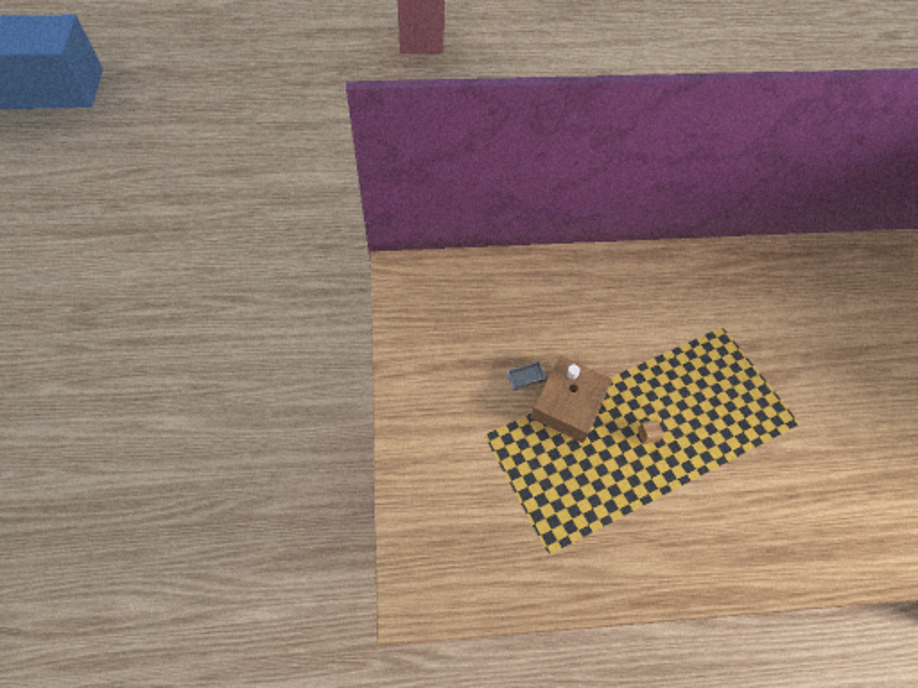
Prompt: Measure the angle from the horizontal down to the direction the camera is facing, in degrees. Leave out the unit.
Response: 60

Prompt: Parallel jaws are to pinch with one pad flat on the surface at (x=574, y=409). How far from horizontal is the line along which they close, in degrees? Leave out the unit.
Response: 90

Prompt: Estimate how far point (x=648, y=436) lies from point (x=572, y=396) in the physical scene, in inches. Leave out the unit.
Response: 5.8

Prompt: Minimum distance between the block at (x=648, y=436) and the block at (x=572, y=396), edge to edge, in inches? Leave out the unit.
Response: 3.1

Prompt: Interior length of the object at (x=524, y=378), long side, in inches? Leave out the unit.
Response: 2.4

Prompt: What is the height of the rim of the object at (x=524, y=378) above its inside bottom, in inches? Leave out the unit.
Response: 0.5

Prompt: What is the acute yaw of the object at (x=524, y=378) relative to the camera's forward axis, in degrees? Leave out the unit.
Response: 68

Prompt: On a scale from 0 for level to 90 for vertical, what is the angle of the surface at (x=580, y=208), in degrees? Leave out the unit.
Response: 90

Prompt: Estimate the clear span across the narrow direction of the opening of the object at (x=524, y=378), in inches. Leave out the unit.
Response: 1.3

